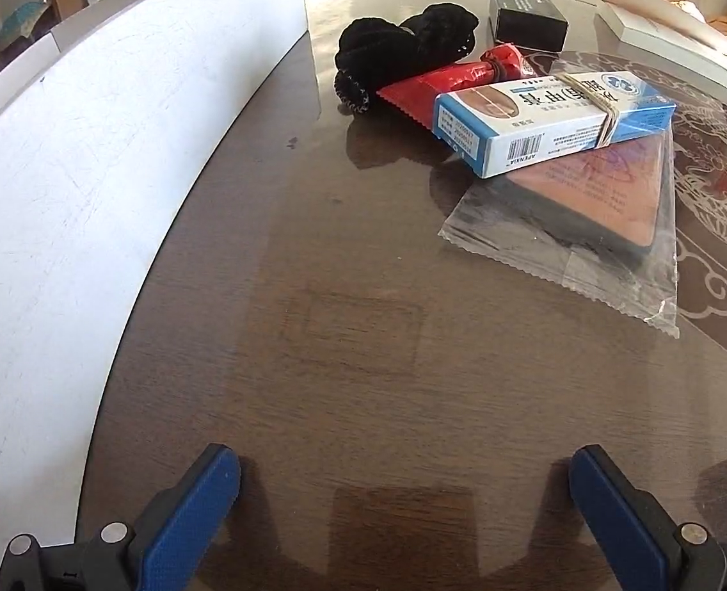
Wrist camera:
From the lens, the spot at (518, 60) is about 7.8 in away.
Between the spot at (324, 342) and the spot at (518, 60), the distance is 8.0 in.
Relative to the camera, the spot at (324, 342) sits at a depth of 5.2 in.
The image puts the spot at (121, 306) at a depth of 5.3 in.
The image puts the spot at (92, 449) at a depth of 4.6 in.
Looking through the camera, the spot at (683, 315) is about 4.9 in away.
